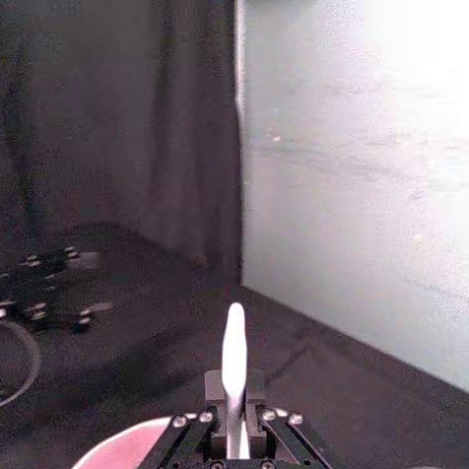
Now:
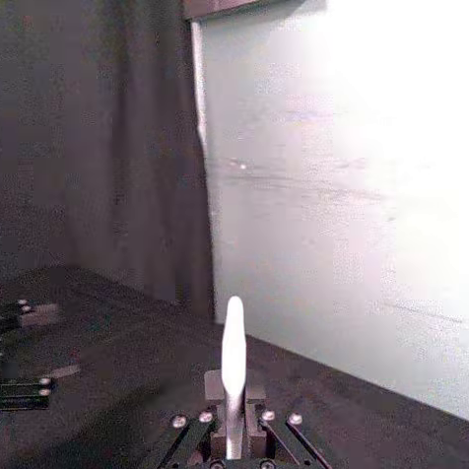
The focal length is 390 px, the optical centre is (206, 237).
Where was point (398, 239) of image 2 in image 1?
[421, 218]
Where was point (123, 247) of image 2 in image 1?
[160, 209]
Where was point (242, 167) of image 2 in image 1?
[276, 139]
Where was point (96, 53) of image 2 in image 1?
[142, 22]
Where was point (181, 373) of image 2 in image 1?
[200, 322]
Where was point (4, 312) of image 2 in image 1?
[55, 256]
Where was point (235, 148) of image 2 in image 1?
[271, 119]
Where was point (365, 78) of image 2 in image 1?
[402, 55]
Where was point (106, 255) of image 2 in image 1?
[144, 215]
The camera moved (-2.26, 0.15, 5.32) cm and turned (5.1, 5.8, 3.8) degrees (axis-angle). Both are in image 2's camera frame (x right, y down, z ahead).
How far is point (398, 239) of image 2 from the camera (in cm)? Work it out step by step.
In image 1: (421, 218)
Lens distortion: small
With the camera's turn undone = (421, 218) rotated by (-5.1, -5.8, -3.8) degrees = (371, 241)
Parallax in x = 371 - 398 = -27 px
Pixels from centre = 371 - 206 = 165 px
Depth = (focal length · move right - pixels from centre · move ahead) / parallax = (390 · (-2.26) - 165 · 5.32) / (-27) = (-881.4 - 877.8) / (-27) = -1759.2 / (-27) = 65.2 cm
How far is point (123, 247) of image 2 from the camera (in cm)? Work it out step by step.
In image 1: (160, 209)
Lens distortion: small
With the camera's turn undone = (160, 209) rotated by (-5.1, -5.8, -3.8) degrees = (119, 248)
Parallax in x = 119 - 123 = -4 px, too small to triangulate
Depth by eye ≈ 88.3 cm
